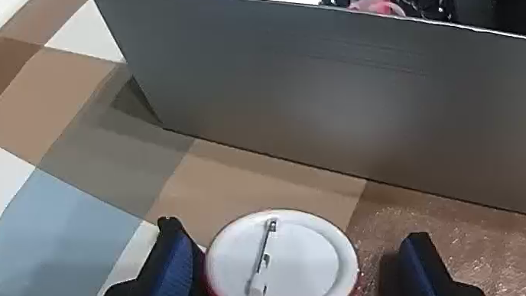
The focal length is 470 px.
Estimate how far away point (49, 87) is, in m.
0.204
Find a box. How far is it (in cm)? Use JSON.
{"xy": [439, 95], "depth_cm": 10.4}
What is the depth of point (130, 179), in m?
0.159
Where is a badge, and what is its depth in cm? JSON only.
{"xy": [282, 268], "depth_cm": 11.7}
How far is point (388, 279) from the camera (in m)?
0.122
